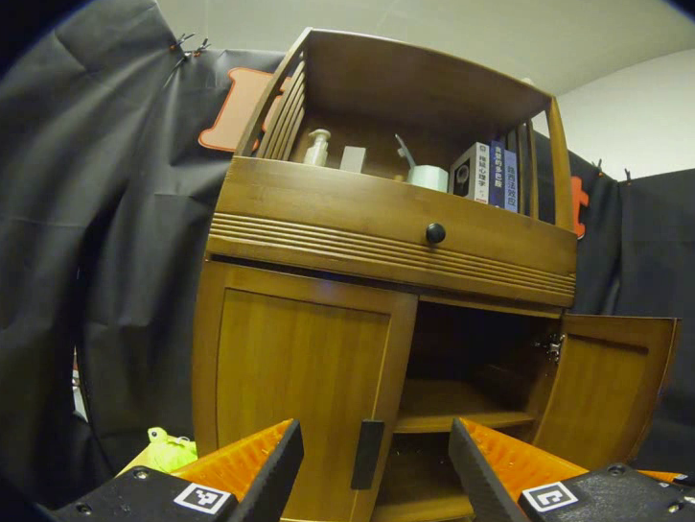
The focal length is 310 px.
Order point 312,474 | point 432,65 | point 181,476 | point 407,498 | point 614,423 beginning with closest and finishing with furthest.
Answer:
point 181,476 < point 614,423 < point 312,474 < point 407,498 < point 432,65

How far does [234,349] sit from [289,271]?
13.6cm

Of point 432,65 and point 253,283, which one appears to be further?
point 432,65

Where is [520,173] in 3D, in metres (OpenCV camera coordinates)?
(0.416, -0.255, 0.643)

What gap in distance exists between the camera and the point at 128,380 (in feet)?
1.88

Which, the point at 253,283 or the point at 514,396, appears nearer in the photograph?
the point at 253,283

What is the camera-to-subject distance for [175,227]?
2.215ft

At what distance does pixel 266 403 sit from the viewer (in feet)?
1.18

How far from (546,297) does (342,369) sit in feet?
1.09

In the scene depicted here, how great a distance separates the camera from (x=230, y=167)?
37.4 centimetres

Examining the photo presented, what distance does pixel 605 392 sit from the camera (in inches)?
10.39

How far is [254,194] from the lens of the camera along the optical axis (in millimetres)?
372

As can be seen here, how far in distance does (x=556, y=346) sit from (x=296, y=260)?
43.9cm

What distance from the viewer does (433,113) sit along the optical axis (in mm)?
736

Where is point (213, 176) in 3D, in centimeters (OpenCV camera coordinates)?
(-35.1, -25.3, 71.9)

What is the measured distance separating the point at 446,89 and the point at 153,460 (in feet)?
3.69

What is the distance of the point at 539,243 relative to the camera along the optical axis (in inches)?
16.16

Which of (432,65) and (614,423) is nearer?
(614,423)

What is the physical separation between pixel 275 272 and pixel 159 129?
0.69 m

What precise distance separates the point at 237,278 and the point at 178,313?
0.45 meters

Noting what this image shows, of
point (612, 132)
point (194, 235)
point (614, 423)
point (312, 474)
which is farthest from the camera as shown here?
point (612, 132)

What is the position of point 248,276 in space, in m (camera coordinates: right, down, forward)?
(-0.122, 0.021, 0.366)

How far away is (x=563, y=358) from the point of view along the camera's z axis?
1.246 feet
